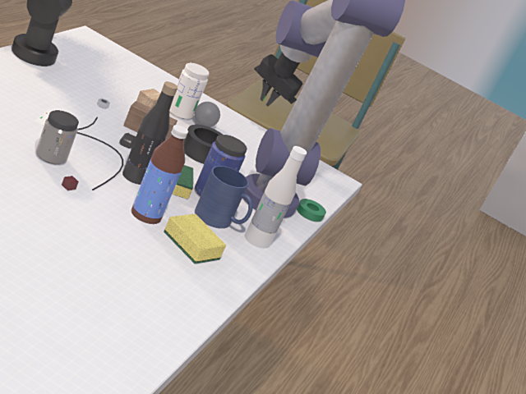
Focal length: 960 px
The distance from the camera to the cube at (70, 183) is 1.9 m.
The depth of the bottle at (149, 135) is 2.0 m.
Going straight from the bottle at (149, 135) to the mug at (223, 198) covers 0.2 m.
